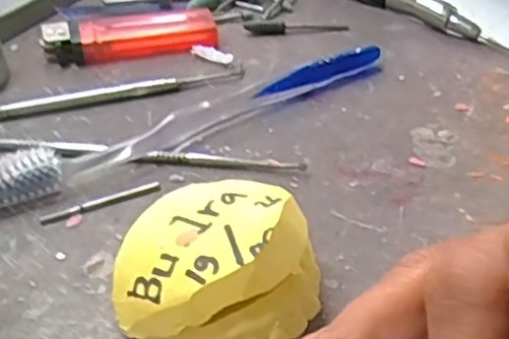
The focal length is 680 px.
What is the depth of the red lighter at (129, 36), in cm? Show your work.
Opposite edges: (42, 46), (217, 27)
True size ≈ 8.3 cm
Apparent size = √((217 − 42)² + (46 − 27)²) = 176 px
Distance from the camera = focal length × true size / apparent size = 680 × 8.3 / 176 = 32.1 cm
